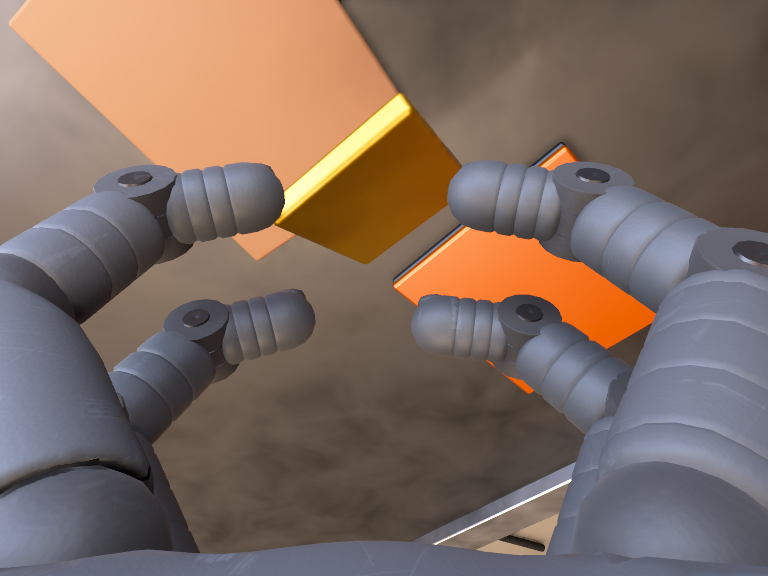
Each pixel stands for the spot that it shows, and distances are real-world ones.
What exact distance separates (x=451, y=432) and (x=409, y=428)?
0.113 feet

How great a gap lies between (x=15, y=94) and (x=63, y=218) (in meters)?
0.194

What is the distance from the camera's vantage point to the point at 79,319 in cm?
8.3

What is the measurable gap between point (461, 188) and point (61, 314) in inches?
3.03

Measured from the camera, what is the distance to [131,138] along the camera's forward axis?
23.1 centimetres

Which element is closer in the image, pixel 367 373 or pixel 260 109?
pixel 260 109

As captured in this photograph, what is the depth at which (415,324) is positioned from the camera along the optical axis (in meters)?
0.125

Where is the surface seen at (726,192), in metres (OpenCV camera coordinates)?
(0.186, -0.052, 0.258)

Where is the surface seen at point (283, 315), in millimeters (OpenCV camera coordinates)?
(-26, 7, 124)

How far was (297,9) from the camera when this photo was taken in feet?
0.653

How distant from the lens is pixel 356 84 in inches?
8.56

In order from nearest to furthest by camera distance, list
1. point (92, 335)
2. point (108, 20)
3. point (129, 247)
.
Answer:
point (129, 247)
point (108, 20)
point (92, 335)

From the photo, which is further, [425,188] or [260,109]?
[260,109]

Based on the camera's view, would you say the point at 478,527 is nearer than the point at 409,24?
No

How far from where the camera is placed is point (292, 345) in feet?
0.417

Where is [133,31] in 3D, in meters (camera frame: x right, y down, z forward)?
(-0.107, -0.110, 0.203)

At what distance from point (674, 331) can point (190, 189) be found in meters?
0.090

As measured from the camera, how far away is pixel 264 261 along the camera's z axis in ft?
0.917

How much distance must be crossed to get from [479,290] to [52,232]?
232 mm

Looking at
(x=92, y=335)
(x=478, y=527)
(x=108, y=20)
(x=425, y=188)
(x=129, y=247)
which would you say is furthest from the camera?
(x=478, y=527)

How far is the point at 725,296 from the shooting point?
6.5 centimetres

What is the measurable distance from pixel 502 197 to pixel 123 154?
21.5 centimetres

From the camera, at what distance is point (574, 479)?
90 mm
